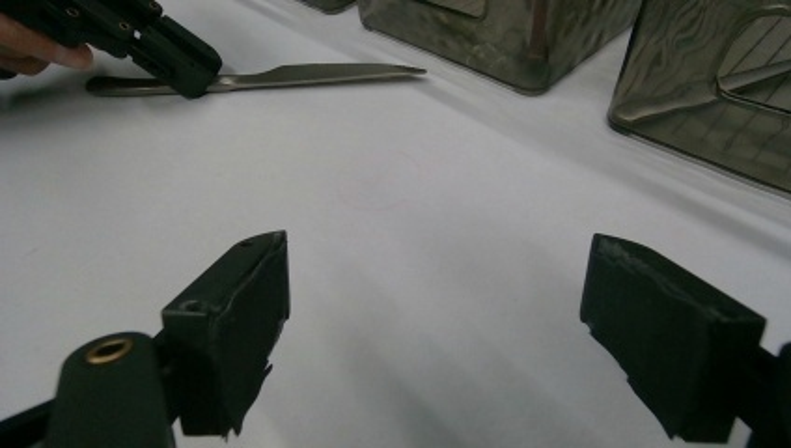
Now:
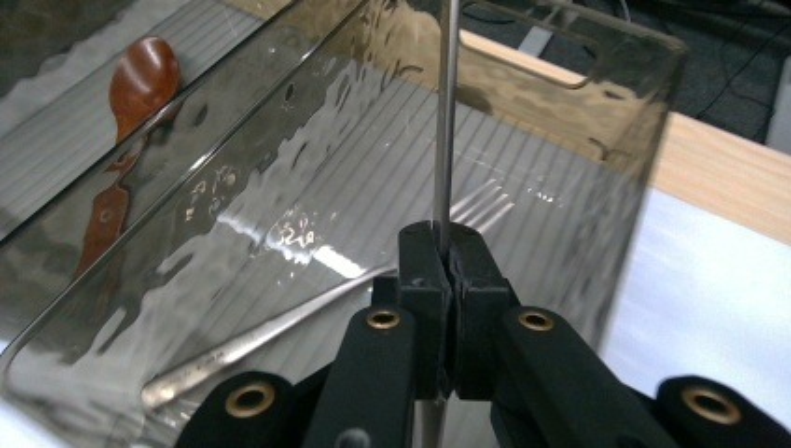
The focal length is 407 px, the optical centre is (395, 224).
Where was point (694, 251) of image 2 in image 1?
out of view
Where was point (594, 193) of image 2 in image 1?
out of view
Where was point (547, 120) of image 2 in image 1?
out of view
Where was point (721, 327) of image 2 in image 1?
out of view
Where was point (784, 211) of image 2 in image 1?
out of view
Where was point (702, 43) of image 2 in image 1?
out of view
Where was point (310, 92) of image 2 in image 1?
out of view
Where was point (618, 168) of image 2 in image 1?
out of view
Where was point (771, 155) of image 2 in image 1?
out of view
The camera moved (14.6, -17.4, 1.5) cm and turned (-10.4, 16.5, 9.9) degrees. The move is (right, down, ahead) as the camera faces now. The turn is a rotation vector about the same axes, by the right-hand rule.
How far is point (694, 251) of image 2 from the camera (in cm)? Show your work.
In image 1: out of view, so can't triangulate
Estimated depth ≈ 22.4 cm
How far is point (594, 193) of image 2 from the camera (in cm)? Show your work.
In image 1: out of view, so can't triangulate
Estimated depth ≈ 23.7 cm
